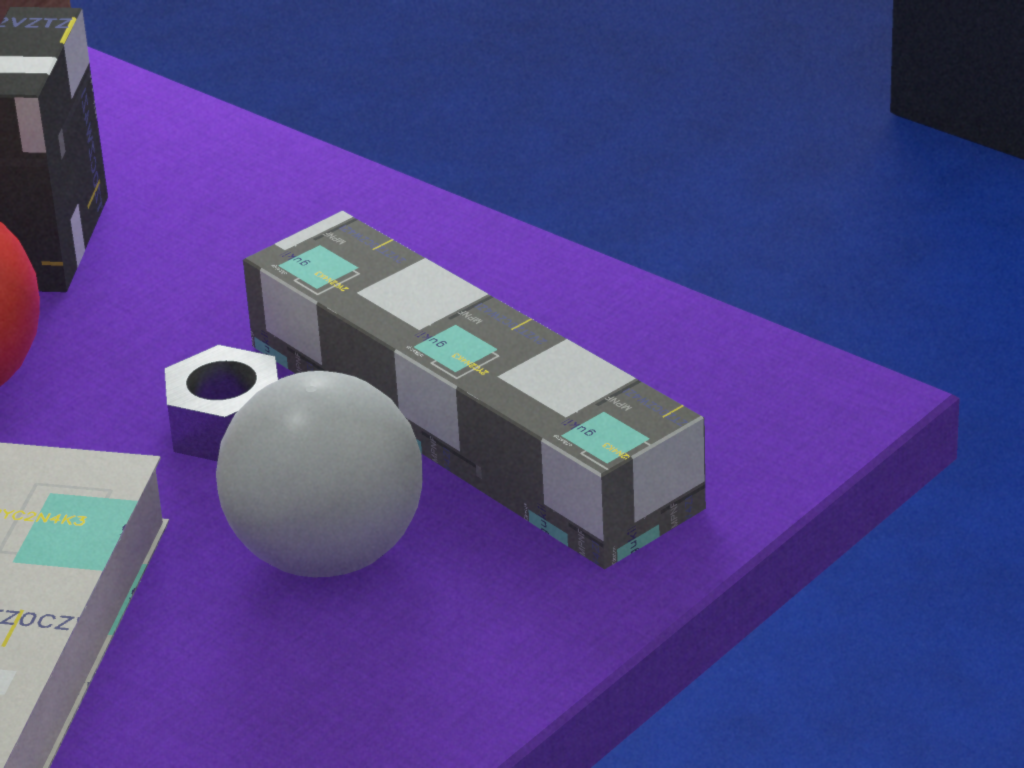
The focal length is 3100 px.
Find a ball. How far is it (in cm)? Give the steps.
Location: (319, 474)
Endpoints: (228, 428), (411, 519)
Size in the image = sqrt((411 - 228)^2 + (519 - 428)^2) = 204 px
Physical size: about 6.5 cm
Distance from the camera = focal length * physical size / size in the image = 3100 * 6.5 / 204 = 98.8 cm
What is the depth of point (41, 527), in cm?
99.8
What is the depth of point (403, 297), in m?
1.079
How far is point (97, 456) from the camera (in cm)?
102.9
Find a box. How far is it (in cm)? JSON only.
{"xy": [49, 140], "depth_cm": 113.3}
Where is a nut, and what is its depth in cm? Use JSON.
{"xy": [212, 395], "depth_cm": 109.2}
